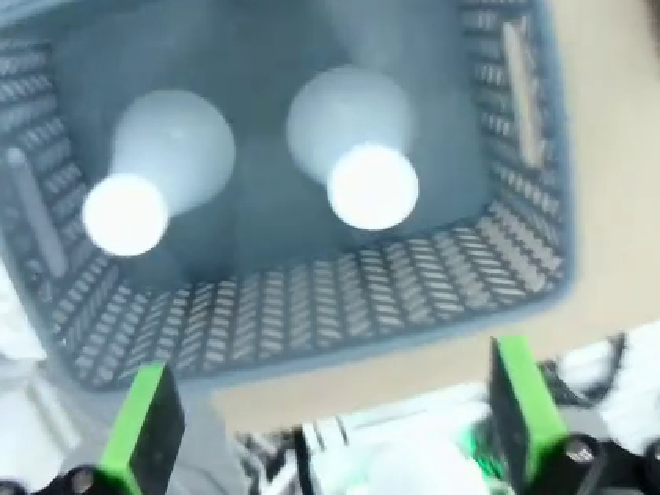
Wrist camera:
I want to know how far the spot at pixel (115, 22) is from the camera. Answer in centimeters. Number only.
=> 34.2
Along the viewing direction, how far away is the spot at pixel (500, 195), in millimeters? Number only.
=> 390
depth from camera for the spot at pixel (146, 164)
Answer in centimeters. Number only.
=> 26.4
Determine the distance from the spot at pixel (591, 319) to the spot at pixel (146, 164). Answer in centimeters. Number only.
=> 39.2
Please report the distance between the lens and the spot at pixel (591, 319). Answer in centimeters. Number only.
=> 46.6
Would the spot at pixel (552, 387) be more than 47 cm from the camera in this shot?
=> yes
